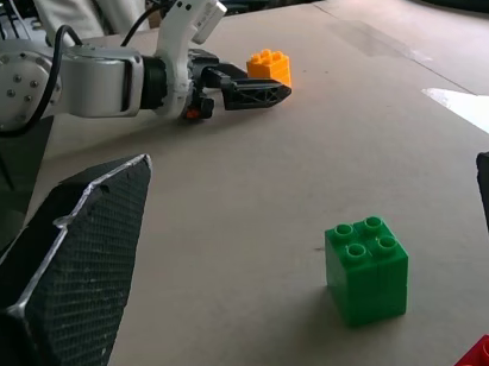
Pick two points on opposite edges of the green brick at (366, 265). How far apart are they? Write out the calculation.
Real span: about 4.7 cm
Endpoints: (355, 222), (380, 319)
Apparent span = sqrt((380 - 355)^2 + (319 - 222)^2) = 100 px
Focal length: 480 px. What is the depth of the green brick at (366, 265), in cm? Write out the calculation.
Depth = focal length * real span / apparent span = 480 * 4.7 / 100 = 22.6 cm
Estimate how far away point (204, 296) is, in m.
0.254
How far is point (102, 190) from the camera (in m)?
0.079
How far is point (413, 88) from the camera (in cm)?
45.4
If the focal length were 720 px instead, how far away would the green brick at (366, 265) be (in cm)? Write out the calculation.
Depth = focal length * real span / apparent span = 720 * 4.7 / 100 = 33.8 cm
